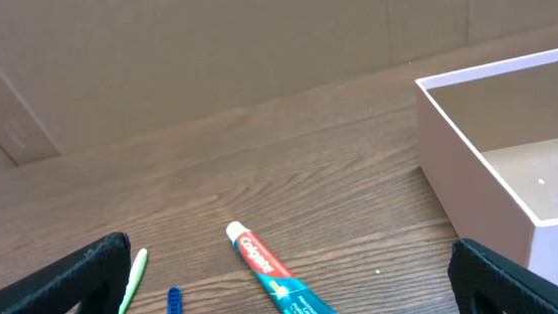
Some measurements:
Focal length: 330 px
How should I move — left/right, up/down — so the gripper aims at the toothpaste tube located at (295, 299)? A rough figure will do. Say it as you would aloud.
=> Right: zero centimetres, down: fifteen centimetres
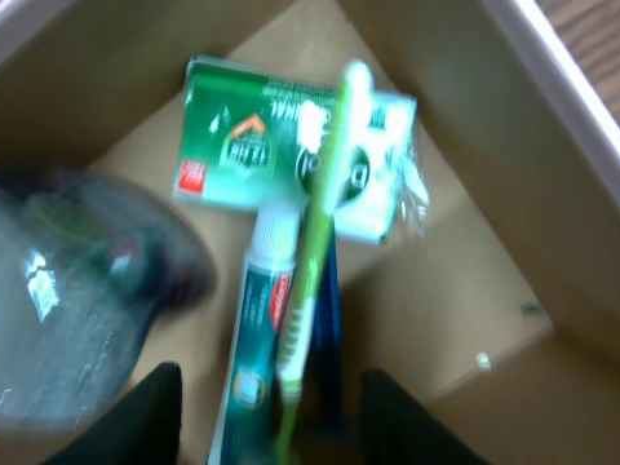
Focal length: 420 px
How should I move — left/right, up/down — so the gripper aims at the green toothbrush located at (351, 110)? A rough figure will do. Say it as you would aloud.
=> Right: three centimetres, up: five centimetres
